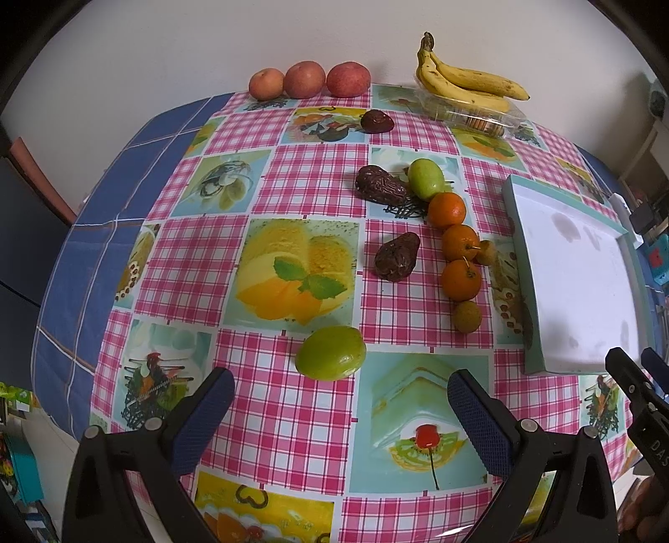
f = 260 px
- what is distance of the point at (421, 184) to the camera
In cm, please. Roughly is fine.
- 23 centimeters
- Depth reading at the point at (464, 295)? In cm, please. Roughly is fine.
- 19 centimeters
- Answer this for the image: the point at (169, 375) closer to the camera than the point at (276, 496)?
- nope
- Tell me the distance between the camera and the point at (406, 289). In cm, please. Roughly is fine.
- 22 centimeters
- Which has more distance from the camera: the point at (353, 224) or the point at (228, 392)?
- the point at (353, 224)
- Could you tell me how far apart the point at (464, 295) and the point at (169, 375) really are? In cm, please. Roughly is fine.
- 27 centimeters
